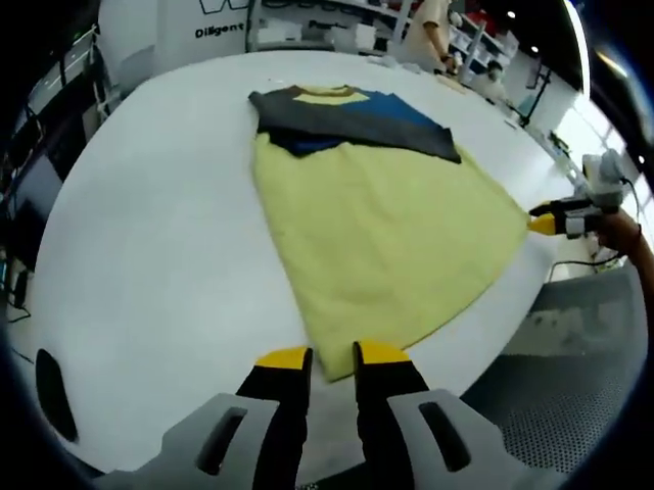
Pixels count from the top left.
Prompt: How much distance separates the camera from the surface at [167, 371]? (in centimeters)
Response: 9.3 centimeters

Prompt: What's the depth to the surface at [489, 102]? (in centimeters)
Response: 113.2 centimeters

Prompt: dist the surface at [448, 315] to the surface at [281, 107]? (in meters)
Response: 0.333 meters

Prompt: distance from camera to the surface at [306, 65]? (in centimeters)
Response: 48.7 centimeters

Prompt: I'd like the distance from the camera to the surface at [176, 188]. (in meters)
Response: 0.171 meters

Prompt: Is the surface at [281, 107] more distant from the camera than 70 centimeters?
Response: nope

